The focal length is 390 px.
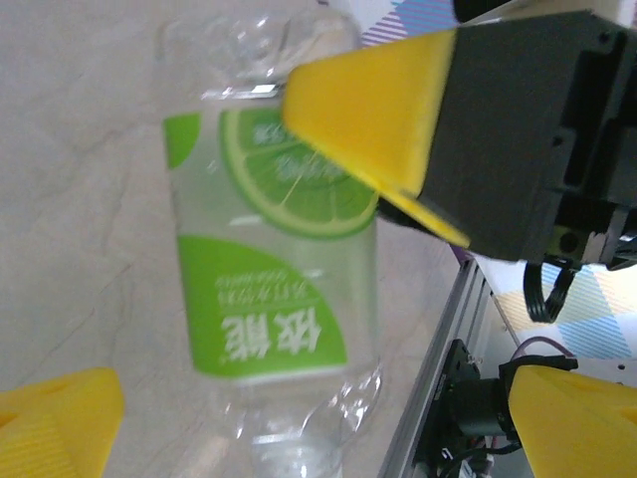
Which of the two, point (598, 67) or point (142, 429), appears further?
point (142, 429)

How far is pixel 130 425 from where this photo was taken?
0.225 meters

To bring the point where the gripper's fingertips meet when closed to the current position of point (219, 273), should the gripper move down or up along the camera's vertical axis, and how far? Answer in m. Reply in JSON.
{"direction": "up", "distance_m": 0.027}

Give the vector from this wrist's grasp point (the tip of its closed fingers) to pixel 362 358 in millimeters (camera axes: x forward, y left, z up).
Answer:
(21, -14, 1)

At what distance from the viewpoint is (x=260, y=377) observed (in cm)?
10.7

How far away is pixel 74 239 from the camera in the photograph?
0.771ft

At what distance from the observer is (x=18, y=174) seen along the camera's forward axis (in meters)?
0.224

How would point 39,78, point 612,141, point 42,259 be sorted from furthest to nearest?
point 39,78, point 42,259, point 612,141

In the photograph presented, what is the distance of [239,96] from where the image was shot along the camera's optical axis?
0.096 m

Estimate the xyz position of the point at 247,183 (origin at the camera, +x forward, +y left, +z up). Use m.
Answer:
(0.098, 0.016, 0.014)

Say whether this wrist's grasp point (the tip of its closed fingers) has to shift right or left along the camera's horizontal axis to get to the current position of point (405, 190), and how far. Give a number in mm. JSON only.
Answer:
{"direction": "right", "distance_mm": 19}

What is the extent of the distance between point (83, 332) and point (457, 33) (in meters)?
0.236

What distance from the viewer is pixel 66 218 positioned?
0.772 ft

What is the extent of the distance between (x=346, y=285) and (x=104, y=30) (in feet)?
1.009

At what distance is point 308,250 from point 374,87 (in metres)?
0.043

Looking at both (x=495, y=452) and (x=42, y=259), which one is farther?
(x=495, y=452)

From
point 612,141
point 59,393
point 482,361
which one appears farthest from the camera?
point 482,361

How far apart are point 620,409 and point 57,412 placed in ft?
0.331

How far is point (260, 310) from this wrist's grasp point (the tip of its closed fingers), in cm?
2.5

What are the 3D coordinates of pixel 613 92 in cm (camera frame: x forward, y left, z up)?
(9.4, -7.3, 3.6)

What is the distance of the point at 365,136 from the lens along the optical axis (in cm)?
8.5

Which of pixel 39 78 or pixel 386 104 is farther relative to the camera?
pixel 39 78

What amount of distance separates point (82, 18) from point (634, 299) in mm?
771

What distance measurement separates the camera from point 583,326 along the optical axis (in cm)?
66.0

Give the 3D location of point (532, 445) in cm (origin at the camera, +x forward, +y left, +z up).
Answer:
(8.5, -4.9, -4.5)

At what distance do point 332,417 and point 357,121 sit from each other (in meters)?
0.087

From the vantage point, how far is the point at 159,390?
243 millimetres
